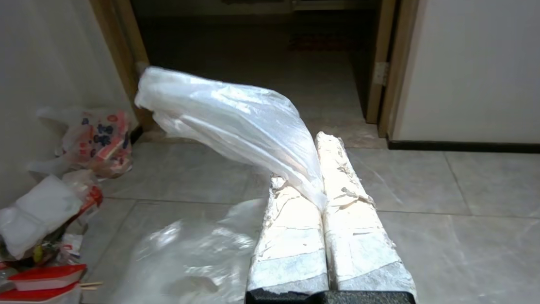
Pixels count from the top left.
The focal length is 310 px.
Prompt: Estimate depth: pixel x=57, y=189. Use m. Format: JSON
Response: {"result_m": 1.081}

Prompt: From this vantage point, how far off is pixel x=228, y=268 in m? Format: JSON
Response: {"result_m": 0.941}

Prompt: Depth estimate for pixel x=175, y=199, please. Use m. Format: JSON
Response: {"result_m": 1.202}

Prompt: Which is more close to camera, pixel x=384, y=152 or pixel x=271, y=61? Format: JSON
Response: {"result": "pixel x=384, y=152"}

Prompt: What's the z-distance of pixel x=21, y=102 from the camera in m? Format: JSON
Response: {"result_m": 1.146}

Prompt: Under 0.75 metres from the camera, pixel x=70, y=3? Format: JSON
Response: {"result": false}

